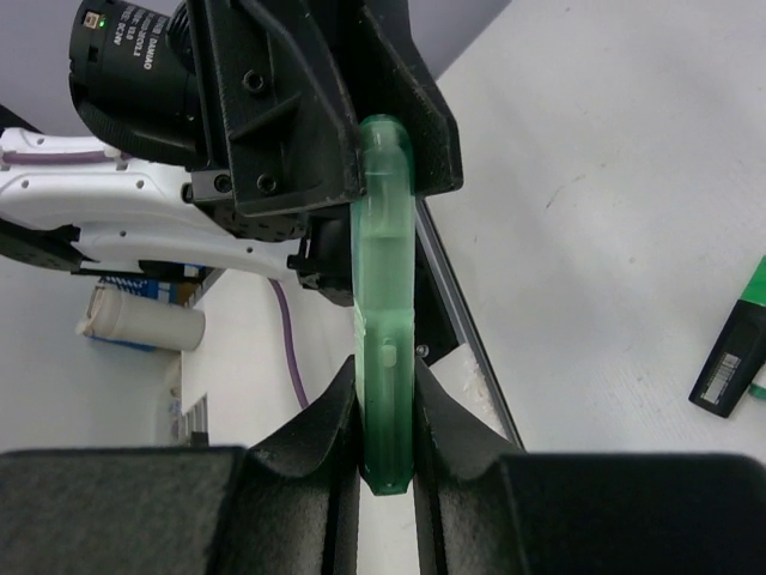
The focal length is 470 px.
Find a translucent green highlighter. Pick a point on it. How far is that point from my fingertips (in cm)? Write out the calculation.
Where the fingertips would meet: at (387, 351), depth ≈ 14.9 cm
Translucent green highlighter: at (384, 215), depth ≈ 9.8 cm
Forward = object depth − fingertip depth = 9.8 − 14.9 = -5.1 cm
Right of the fingertips ≈ 0.0 cm
Down from the fingertips ≈ -3.4 cm
Straight-line distance = √(forward² + right² + down²) = √((-5.1)² + 0.0² + (-3.4)²) = 6.1 cm
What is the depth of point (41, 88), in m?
0.537
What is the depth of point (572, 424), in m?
0.363
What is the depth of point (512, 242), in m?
0.448
